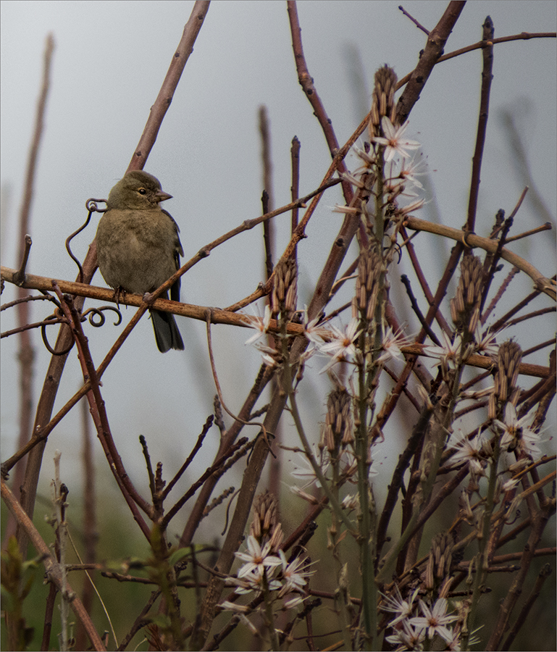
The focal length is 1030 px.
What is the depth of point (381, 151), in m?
0.773
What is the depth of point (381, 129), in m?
0.777
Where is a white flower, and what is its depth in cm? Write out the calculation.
Pixel: (518, 431)
Opposite edges: (505, 406), (537, 455)
Span in the image = √((537 - 505)² + (455 - 406)²) = 59 px
Real span ≈ 4.4 cm
Depth = focal length × real span / span in the image = 1030 × 4.4 / 59 = 76.8 cm
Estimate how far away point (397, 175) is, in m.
0.794
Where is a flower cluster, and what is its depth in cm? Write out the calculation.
Pixel: (268, 563)
Opposite edges: (266, 492), (268, 602)
Span in the image = √((268 - 266)² + (602 - 492)²) = 110 px
Real span ≈ 8.0 cm
Depth = focal length × real span / span in the image = 1030 × 8.0 / 110 = 74.9 cm
